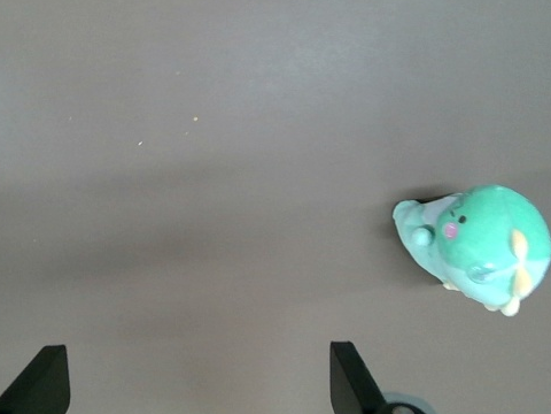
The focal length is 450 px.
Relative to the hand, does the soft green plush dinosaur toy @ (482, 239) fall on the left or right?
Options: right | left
right
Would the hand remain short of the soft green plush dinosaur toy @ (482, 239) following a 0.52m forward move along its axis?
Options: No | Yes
No
